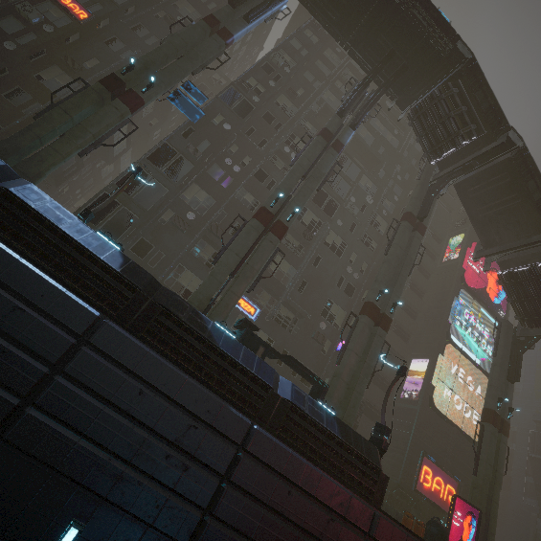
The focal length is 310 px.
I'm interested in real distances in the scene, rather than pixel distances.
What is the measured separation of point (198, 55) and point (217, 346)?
18.0m

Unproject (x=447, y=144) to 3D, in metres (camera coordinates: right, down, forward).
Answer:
(12.72, -9.12, 22.24)

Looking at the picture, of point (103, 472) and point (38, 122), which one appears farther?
point (38, 122)

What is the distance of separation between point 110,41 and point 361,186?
26.2 metres

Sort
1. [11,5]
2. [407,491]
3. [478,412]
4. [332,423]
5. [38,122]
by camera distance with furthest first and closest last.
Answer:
1. [478,412]
2. [407,491]
3. [11,5]
4. [38,122]
5. [332,423]

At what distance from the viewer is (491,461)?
70.2 ft

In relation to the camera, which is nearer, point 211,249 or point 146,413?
point 146,413

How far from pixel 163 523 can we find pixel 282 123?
30.7 metres

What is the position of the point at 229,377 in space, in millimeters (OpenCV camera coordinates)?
(-1511, 3885, 11171)

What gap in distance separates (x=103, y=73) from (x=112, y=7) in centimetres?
525

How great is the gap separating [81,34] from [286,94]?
18.2m

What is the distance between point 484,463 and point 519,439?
38673 millimetres

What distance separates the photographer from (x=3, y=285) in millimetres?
8276

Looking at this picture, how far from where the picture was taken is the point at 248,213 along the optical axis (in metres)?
25.6

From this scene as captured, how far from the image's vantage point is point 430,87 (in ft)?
79.2

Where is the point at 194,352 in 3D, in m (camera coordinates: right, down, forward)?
(-2.64, 2.85, 10.62)

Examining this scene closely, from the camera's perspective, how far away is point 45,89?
68.1ft

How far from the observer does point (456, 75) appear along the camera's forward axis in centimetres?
2214

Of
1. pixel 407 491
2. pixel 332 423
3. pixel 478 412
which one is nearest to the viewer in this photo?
pixel 332 423

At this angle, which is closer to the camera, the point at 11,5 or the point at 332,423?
the point at 332,423

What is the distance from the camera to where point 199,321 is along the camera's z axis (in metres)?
11.3

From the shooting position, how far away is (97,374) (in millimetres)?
8718

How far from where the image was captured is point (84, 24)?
21.7 meters
